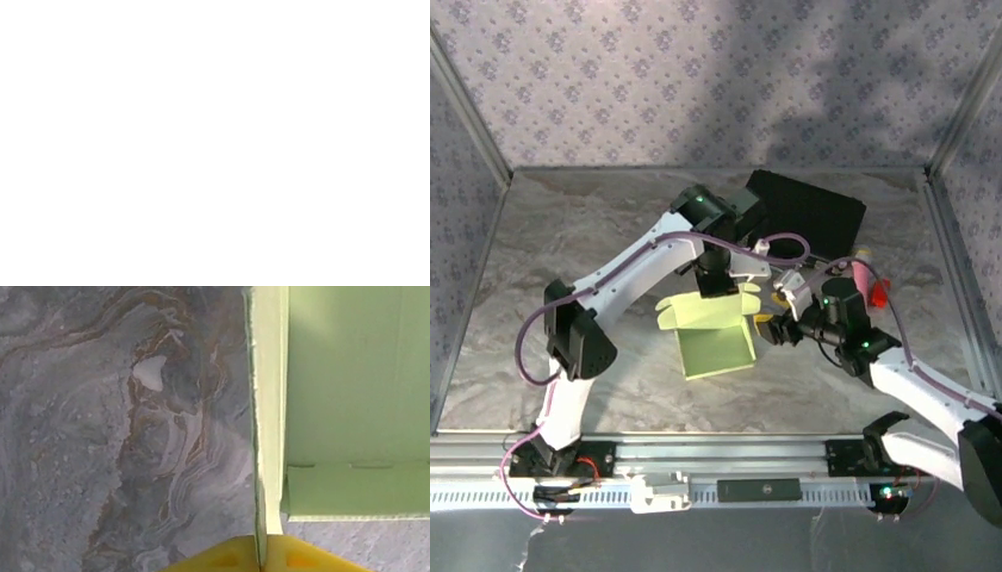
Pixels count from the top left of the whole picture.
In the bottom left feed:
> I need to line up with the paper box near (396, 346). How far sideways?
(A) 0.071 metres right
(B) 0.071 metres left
(A) 0.071 metres right
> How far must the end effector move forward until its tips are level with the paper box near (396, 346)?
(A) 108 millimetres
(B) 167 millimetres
(B) 167 millimetres
